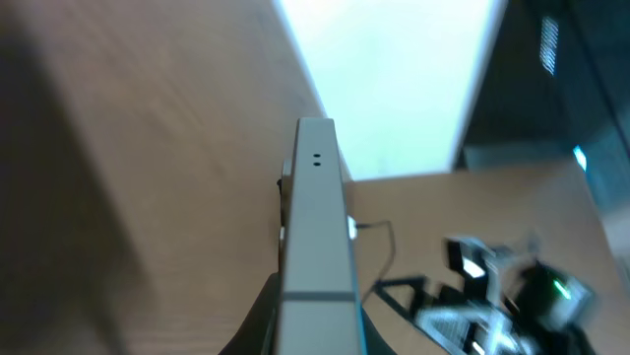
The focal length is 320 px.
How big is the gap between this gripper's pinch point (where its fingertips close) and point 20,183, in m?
0.146

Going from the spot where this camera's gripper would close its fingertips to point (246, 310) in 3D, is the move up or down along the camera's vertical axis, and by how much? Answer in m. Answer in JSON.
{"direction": "down", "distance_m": 0.107}

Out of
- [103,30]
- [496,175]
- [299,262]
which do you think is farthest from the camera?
[496,175]

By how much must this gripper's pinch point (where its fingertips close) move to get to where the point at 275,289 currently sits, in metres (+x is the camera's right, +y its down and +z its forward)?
(-0.010, -0.005, -0.014)

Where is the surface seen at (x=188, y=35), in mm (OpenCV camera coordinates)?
(-114, -124, 279)

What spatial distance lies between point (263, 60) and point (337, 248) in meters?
0.420

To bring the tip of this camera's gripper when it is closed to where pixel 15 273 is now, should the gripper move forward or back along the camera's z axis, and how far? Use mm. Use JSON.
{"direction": "forward", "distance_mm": 44}

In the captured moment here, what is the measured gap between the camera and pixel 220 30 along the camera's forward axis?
0.338 meters

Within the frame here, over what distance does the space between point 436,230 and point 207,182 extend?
979mm

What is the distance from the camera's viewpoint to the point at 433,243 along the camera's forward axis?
3.569 feet

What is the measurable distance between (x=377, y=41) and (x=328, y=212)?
597mm

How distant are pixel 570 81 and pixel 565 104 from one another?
0.174m

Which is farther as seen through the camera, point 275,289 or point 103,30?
point 103,30

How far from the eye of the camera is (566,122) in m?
2.205

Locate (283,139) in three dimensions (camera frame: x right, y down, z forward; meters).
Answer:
(-0.055, -0.061, 0.513)

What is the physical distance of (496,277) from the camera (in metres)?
0.365

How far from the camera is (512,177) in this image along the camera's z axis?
1.119m

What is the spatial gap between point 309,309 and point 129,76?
0.697 ft

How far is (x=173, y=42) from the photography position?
10.18 inches

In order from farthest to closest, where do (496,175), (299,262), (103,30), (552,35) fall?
(552,35)
(496,175)
(103,30)
(299,262)

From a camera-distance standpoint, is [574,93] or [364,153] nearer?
[364,153]

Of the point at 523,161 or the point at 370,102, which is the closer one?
the point at 370,102

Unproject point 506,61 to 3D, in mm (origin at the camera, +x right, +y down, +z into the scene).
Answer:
(1257, -775, 2118)

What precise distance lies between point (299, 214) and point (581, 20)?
2667 millimetres

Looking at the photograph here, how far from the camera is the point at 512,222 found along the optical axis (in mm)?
1053

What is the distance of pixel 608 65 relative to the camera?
2151 millimetres

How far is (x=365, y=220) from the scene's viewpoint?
46.53 inches
